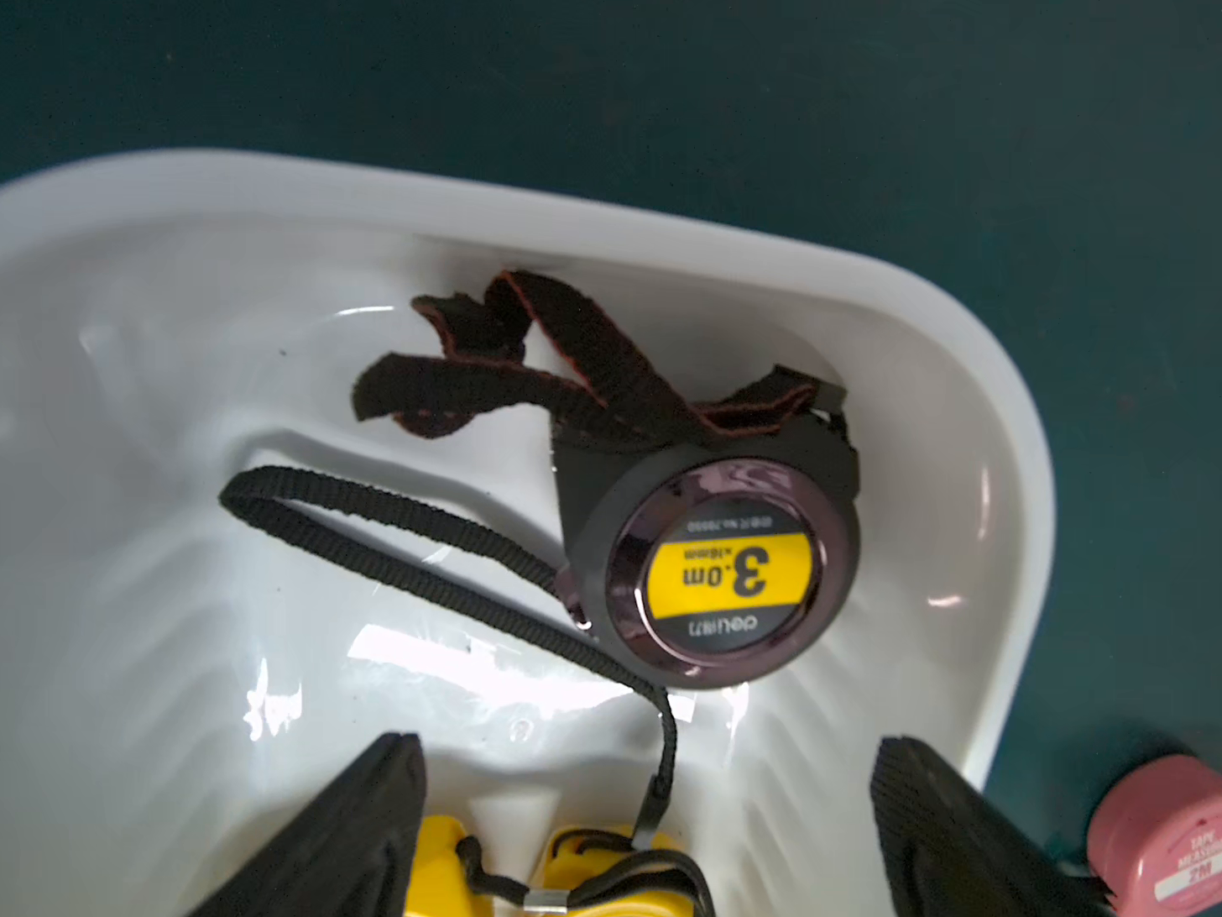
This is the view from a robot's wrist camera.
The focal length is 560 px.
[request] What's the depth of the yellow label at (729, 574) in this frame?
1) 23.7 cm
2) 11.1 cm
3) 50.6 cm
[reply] 2
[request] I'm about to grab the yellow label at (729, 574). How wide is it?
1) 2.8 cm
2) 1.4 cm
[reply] 2
